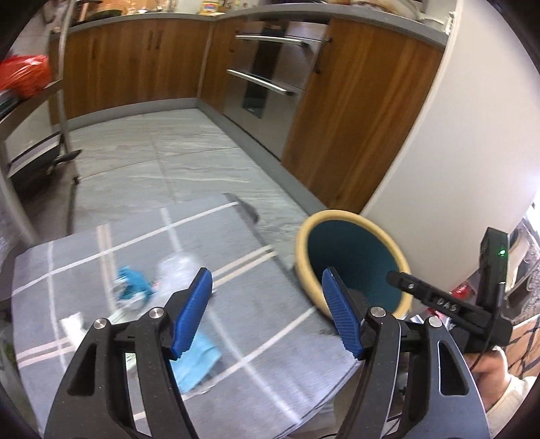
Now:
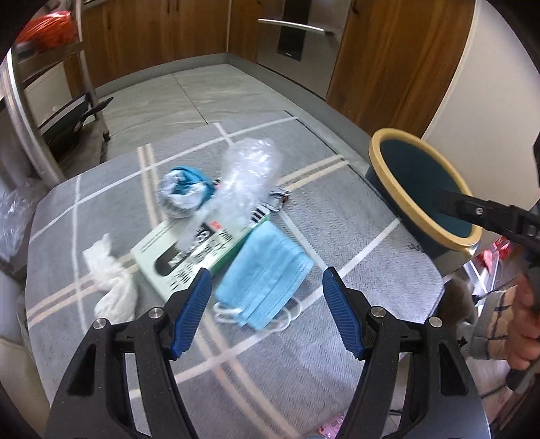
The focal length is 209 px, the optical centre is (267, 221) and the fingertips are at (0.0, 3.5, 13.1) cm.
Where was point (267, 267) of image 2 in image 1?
[189, 355]
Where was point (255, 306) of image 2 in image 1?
[182, 377]
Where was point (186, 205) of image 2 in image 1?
[132, 308]
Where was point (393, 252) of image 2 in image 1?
[302, 338]
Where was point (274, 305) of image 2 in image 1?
[195, 378]
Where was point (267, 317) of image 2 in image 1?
[190, 386]
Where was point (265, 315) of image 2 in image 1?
[189, 384]
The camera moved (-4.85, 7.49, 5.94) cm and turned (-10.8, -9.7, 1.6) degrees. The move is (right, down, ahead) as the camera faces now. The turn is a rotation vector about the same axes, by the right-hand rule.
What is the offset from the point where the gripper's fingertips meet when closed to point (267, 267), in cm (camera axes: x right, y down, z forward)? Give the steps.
In image 1: (189, 355)
Lens distortion: too large to triangulate
Estimated depth ≈ 15.8 cm
Right of the camera = (x - centre x) × depth / focal length = (267 - 267) × 15.8 / 209 = 0.0 cm
Down from the camera = (y - centre y) × depth / focal length = (267 - 221) × 15.8 / 209 = 3.5 cm
From the fingertips = (right, down, depth) - fingertips = (0.0, 3.5, 15.8) - (0.0, 3.5, 13.1) = (0.0, 0.0, 2.7) cm
Would the fingertips close on that exact spot? no
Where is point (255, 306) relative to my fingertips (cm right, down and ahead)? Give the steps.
In image 1: (182, 377)
Lens distortion: too large to triangulate
Estimated depth ≈ 15.4 cm
Right of the camera ≈ -0.9 cm
Down from the camera ≈ 6.7 cm
From the fingertips = (right, down, depth) - fingertips = (-0.9, 6.7, 15.4) - (0.0, 3.5, 13.1) = (-0.9, 3.2, 2.3) cm
Would the fingertips close on that exact spot? no
